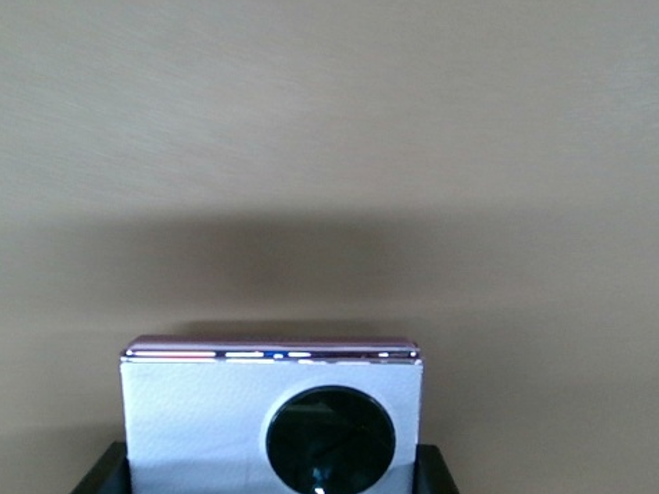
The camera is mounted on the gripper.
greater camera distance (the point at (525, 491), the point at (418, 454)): The point at (525, 491)
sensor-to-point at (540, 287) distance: 18.7 centimetres
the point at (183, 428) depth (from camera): 13.0 centimetres
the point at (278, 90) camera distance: 16.4 centimetres
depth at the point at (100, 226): 16.0 centimetres
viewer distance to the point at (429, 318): 18.1 centimetres
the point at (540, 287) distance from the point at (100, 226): 14.5 centimetres
